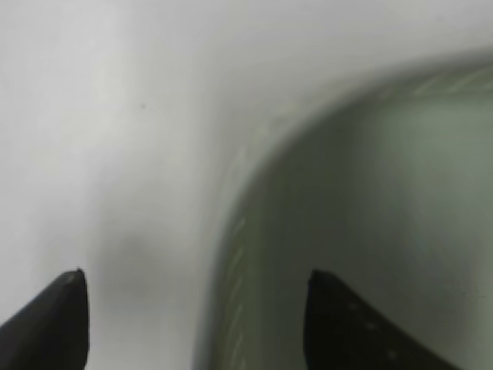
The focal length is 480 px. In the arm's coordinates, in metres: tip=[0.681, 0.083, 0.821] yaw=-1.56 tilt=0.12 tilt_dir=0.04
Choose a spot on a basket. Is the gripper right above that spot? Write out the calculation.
Basket: at (343, 224)
Going straight down, the gripper lands at: (196, 237)
Error right in the picture ≈ 0.049 m
Error up in the picture ≈ 0.006 m
Picture right, in the arm's axes = (cos(yaw), sin(yaw)) = (cos(-1.56), sin(-1.56)) = (0.011, -1.000)
Picture up, in the arm's axes = (-sin(yaw), cos(yaw)) = (1.000, 0.011)
Move = error right · picture right + error up · picture up = 0.049 · (0.011, -1.000) + 0.006 · (1.000, 0.011) = (0.007, -0.049) m
Target = tip + move = (0.681, 0.083) + (0.007, -0.049) = (0.688, 0.034) m
Distance to move = √(0.007² + (-0.049)²) = 0.049 m
Lined up (within 0.02 m)? 0.049 ≥ 0.02, so no
